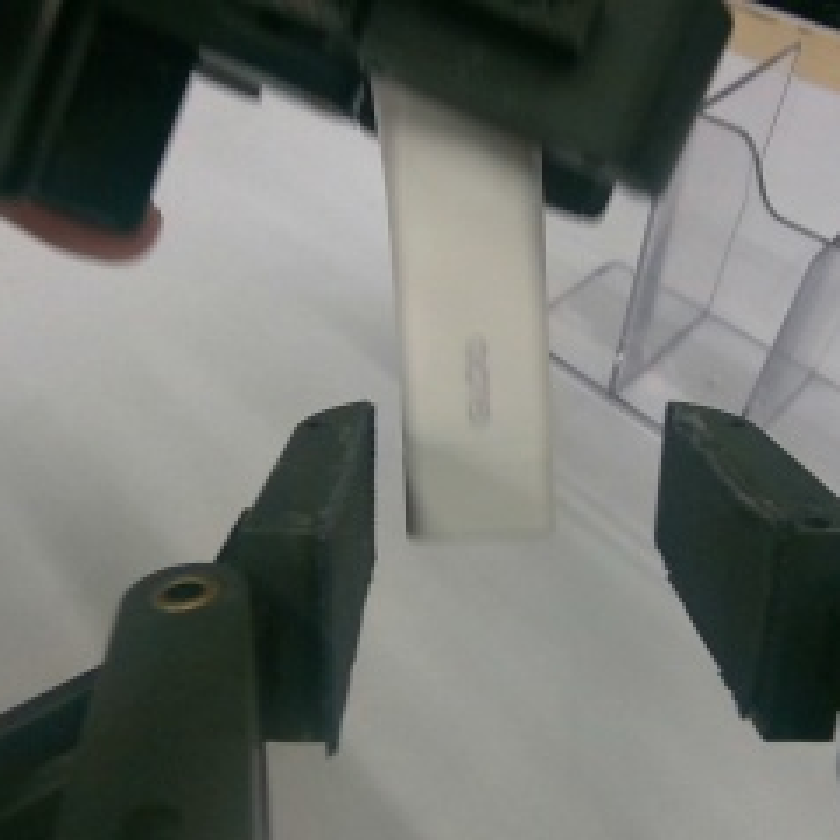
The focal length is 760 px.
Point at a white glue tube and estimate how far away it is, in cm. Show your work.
Pixel: (463, 183)
Endpoints: (402, 312), (545, 301)
Span in pixels = sqrt((545 - 402)**2 + (312 - 301)**2) = 143 px
Real span ~ 2.1 cm
Distance from the camera = focal length * real span / span in pixels = 760 * 2.1 / 143 = 11.2 cm
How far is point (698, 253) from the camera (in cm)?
18.5
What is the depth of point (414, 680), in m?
0.187
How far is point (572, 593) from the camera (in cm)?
20.2
